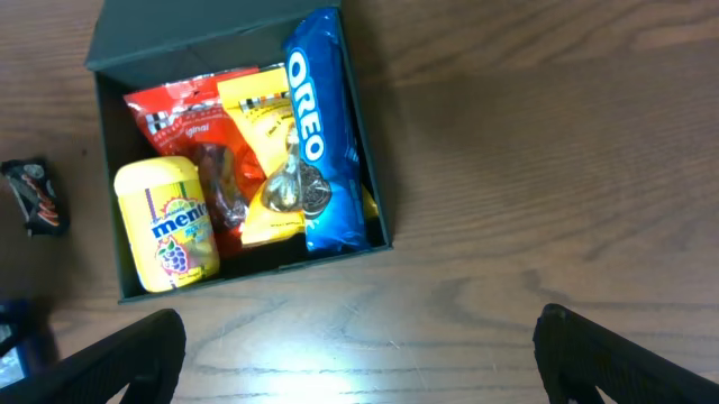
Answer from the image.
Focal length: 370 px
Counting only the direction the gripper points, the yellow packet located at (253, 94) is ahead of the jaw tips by 23.6 centimeters.
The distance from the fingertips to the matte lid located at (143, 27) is 29.8 centimeters.
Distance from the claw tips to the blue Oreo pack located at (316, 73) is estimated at 20.3 centimeters.
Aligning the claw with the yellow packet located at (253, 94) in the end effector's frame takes 8.6 centimeters left and 2.6 centimeters up.
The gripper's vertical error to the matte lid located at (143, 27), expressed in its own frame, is 7.7 centimeters up.
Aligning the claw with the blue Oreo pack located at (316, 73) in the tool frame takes 2.9 centimeters left and 4.6 centimeters up.
